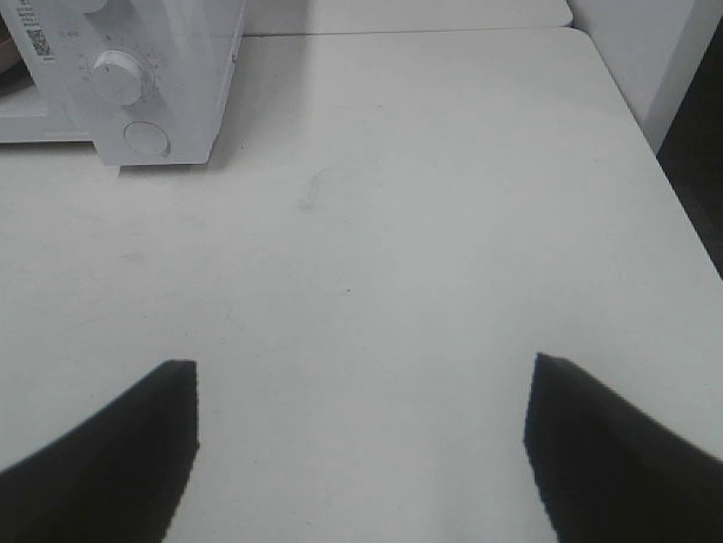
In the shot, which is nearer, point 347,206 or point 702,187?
point 347,206

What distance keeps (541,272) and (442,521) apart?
0.201 meters

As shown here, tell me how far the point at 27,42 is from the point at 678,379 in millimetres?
511

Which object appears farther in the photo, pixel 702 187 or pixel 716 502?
pixel 702 187

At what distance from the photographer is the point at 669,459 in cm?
8.1

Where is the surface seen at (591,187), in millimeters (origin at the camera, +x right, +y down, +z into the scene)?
(200, -73, 509)

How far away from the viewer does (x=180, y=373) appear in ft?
0.357

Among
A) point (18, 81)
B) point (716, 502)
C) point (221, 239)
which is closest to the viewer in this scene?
point (716, 502)

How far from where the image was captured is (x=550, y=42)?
665mm

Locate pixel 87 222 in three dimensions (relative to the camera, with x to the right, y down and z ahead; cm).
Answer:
(-23.0, -4.2, 49.7)

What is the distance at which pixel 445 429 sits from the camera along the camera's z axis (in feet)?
1.214

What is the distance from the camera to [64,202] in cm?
51.2

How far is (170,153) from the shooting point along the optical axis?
0.508 metres

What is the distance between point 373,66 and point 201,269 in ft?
1.056

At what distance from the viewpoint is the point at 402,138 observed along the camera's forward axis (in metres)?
0.561

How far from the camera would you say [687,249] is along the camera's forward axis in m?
0.462

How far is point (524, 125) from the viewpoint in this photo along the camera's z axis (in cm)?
56.9

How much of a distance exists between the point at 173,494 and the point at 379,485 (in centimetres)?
26.0

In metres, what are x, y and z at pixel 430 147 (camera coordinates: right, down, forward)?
(0.065, -0.117, 0.551)

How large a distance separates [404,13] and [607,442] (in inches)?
28.07

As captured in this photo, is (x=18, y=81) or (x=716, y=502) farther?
(x=18, y=81)

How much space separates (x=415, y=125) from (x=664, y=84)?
0.755ft

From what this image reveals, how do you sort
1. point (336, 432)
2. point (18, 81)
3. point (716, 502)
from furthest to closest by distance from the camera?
1. point (18, 81)
2. point (336, 432)
3. point (716, 502)
